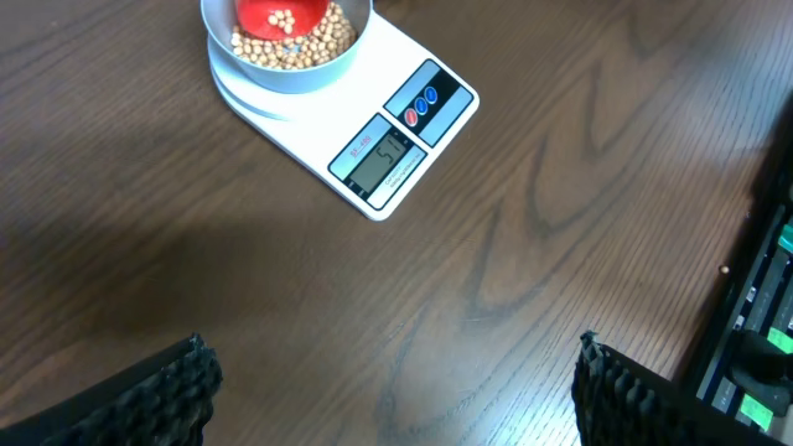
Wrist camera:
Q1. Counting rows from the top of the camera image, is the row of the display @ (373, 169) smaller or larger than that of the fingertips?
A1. The row number is smaller for the display @ (373, 169).

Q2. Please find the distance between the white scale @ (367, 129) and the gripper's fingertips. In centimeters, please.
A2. My estimate: 26.6 cm.

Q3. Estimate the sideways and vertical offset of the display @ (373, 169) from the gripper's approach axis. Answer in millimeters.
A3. Shift 21 mm left and 33 mm down.

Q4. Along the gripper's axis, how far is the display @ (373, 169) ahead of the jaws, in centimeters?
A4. Roughly 24.5 cm ahead of the tips.

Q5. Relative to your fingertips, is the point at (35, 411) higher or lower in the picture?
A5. The point at (35, 411) is lower in the picture.

